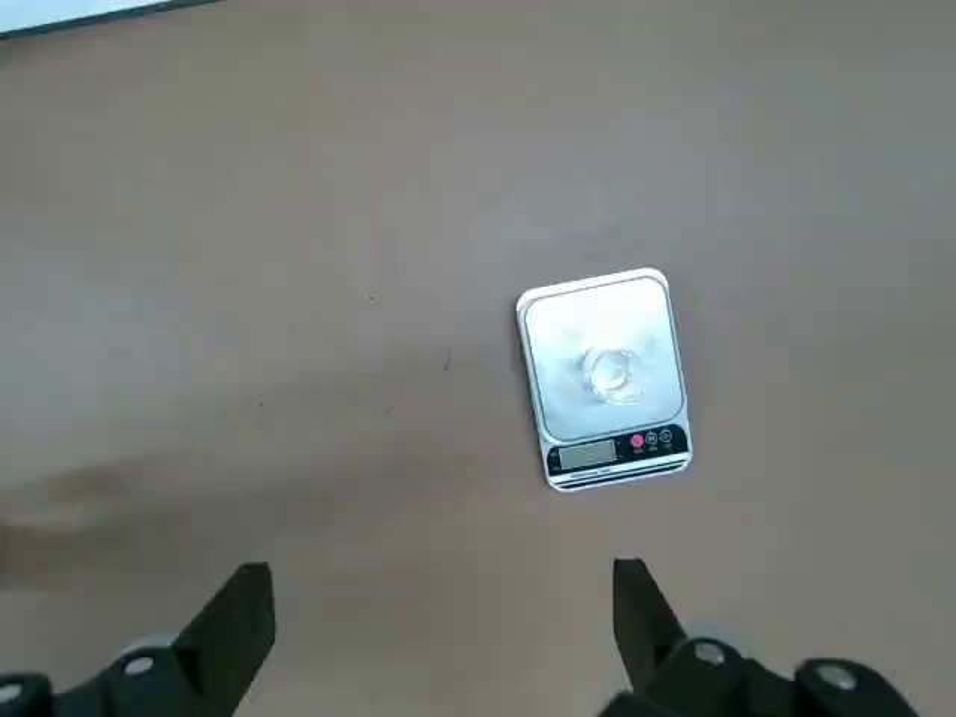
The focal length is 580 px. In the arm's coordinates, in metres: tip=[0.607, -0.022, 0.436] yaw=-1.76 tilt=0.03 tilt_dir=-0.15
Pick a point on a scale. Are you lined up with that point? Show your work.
Scale: pixel (599, 336)
Spot straight below the gripper: (473, 378)
Gap right in the image ~ 0.120 m
Gap up in the image ~ 0.042 m
Image right, in the arm's axes = (cos(yaw), sin(yaw)) = (cos(-1.76), sin(-1.76)) = (-0.188, -0.982)
Image up, in the arm's axes = (-sin(yaw), cos(yaw)) = (0.982, -0.188)
Move = gap right * image right + gap up * image up = 0.120 * (-0.188, -0.982) + 0.042 * (0.982, -0.188) = (0.019, -0.126) m
Goal = tip + move = (0.607, -0.022) + (0.019, -0.126) = (0.626, -0.148) m
Length of the move = sqrt(0.019**2 + (-0.126)**2) = 0.127 m
Lined up (within 0.02 m)? 0.127 >= 0.02, so no
